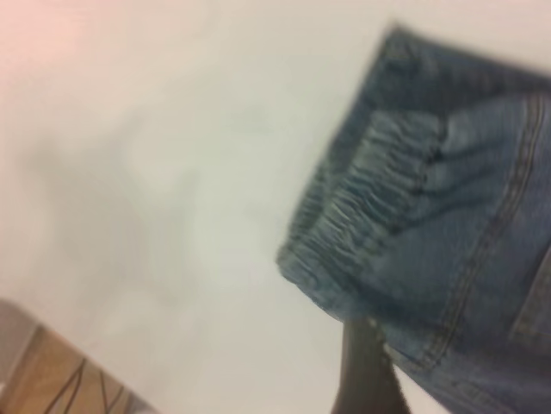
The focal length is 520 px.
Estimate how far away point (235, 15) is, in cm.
40.4
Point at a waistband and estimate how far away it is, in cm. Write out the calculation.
Pixel: (370, 216)
Edges: (301, 288), (473, 56)
Span in pixels = √((473 - 301)² + (288 - 56)²) = 289 px
Real span ≈ 20.2 cm
Depth = focal length × real span / span in pixels = 520 × 20.2 / 289 = 36.3 cm
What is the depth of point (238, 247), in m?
0.412
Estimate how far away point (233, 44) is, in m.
0.405
